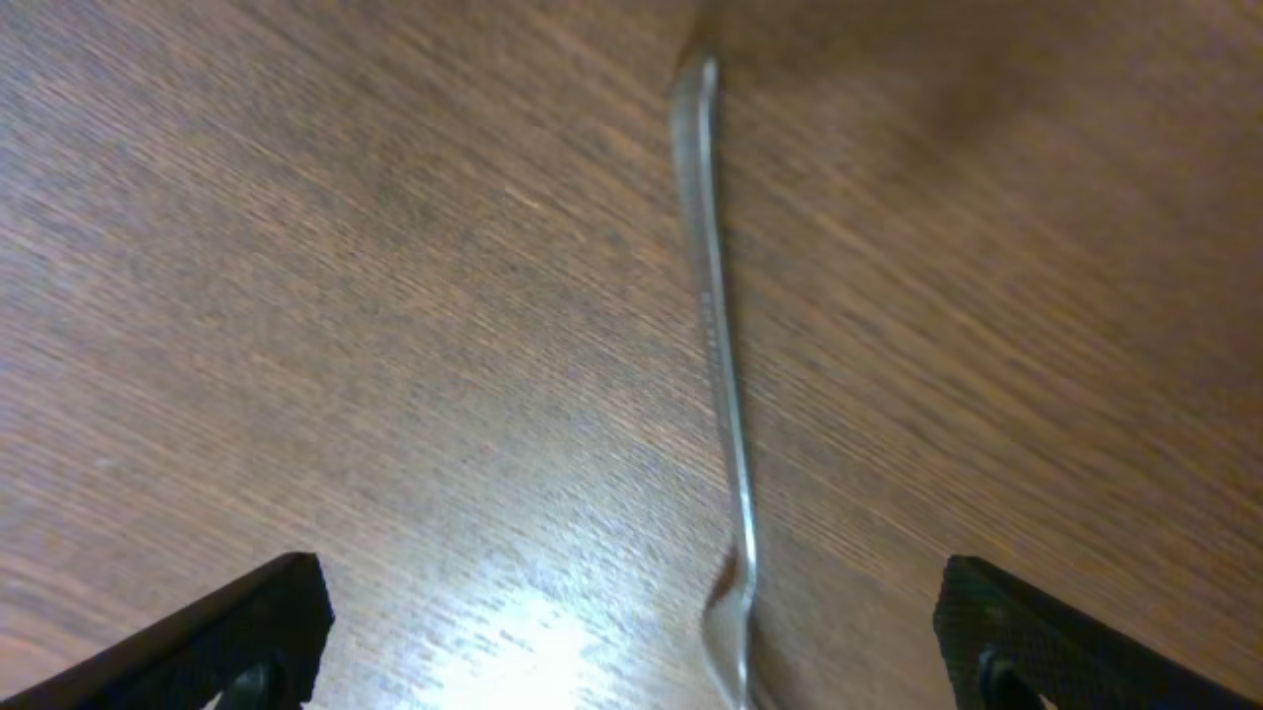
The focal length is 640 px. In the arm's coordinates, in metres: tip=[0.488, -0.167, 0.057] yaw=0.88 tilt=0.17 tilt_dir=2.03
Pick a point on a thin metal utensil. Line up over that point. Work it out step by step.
Thin metal utensil: pixel (695, 97)
Going straight down, the gripper lands at: (608, 432)
Offset right in the picture: about 0.018 m
Offset up in the picture: about 0.074 m
Picture right, in the arm's axes = (cos(yaw), sin(yaw)) = (cos(0.88), sin(0.88)) = (0.637, 0.771)
Picture up, in the arm's axes = (-sin(yaw), cos(yaw)) = (-0.771, 0.637)
Move = offset right * picture right + offset up * picture up = 0.018 * (0.637, 0.771) + 0.074 * (-0.771, 0.637) = (-0.046, 0.061) m
New position = tip + move = (0.488, -0.167) + (-0.046, 0.061) = (0.442, -0.106) m
Distance to move = sqrt((-0.046)^2 + 0.061^2) = 0.076 m
Lined up before the move (within 0.02 m)? 0.076 >= 0.02, so no
